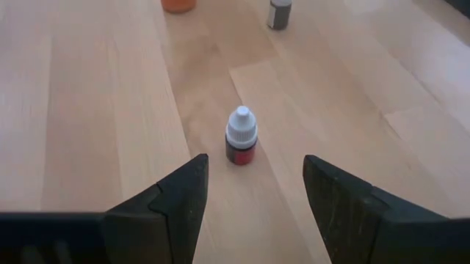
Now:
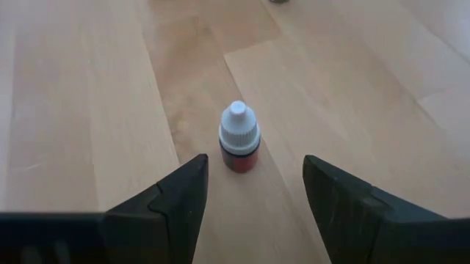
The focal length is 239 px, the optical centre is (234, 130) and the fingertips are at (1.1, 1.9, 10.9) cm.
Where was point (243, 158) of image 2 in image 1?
[243, 152]
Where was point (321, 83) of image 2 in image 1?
[307, 97]
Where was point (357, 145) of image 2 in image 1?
[334, 147]
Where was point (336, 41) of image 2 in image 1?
[322, 64]
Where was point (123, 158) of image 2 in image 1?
[143, 151]
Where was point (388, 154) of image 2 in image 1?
[357, 155]
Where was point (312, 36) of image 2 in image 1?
[302, 58]
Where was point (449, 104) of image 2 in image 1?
[408, 120]
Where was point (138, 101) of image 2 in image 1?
[156, 104]
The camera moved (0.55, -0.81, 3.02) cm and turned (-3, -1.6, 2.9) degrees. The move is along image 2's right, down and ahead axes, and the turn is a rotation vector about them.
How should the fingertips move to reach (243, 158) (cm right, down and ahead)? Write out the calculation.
Match in image 1: (243, 152)
Lens distortion: small
With the camera's turn undone = (243, 152) rotated by (3, 1.6, -2.9) degrees = (250, 139)
Disparity in y = 139 − 158 = -19 px
Pixels from centre = 139 − 130 = 9 px
Depth = (focal length × move down − pixels from centre × move ahead) / disparity = (239 × (-0.81) − 9 × 3.02) / (-19) = (-193.59 − 27.18) / (-19) = -220.77 / (-19) = 11.6 cm
Right of the camera = (x − centre x) × depth / focal length = (243 − 234) × 11.6 / 239 = 0.4 cm
Down from the camera = (y − centre y) × depth / focal length = (158 − 130) × 11.6 / 239 = 1.4 cm
Offset = (right, down, depth) − fingertips = (0.4, 1.4, 11.6) − (1.1, 1.9, 10.9) = (-0.7, -0.5, 0.7) cm
Between the fingers? maybe
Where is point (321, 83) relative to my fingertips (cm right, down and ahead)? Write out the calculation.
Match in image 1: (307, 97)
Lens distortion: small
With the camera's turn undone = (307, 97) rotated by (3, 1.6, -2.9) degrees = (313, 80)
Disparity in x = 313 − 321 = -8 px, too small to triangulate
Depth ≈ 14.9 cm
Right of the camera = (x − centre x) × depth / focal length = (321 − 234) × 14.9 / 239 = 5.4 cm
Down from the camera = (y − centre y) × depth / focal length = (83 − 130) × 14.9 / 239 = -2.9 cm
Offset = (right, down, depth) − fingertips = (5.4, -2.9, 14.9) − (1.1, 1.9, 10.9) = (4.3, -4.8, 4.0) cm
Between the fingers? no
